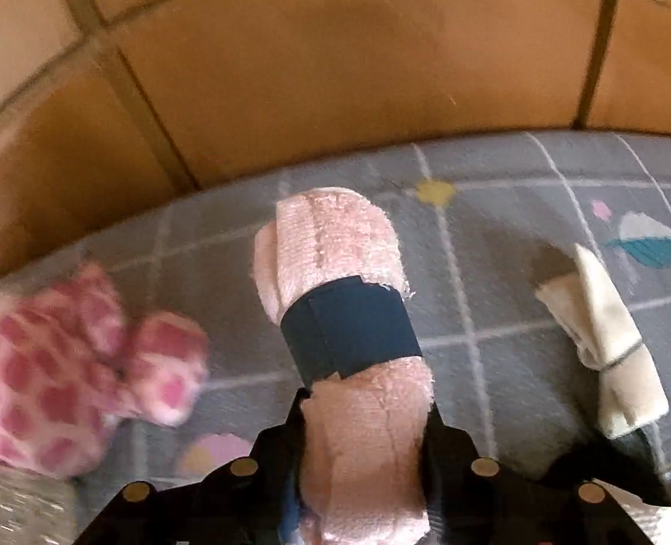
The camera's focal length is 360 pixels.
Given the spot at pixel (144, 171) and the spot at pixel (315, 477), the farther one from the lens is the spot at pixel (144, 171).
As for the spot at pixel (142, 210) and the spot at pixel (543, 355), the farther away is the spot at pixel (142, 210).
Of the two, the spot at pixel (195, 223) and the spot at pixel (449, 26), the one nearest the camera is the spot at pixel (449, 26).
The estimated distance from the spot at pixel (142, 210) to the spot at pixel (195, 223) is 9.8 centimetres.
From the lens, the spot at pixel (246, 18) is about 19.5 centimetres away.
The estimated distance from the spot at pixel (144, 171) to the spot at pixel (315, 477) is 30.3 centimetres.
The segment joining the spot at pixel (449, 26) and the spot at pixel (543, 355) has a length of 22.9 centimetres.
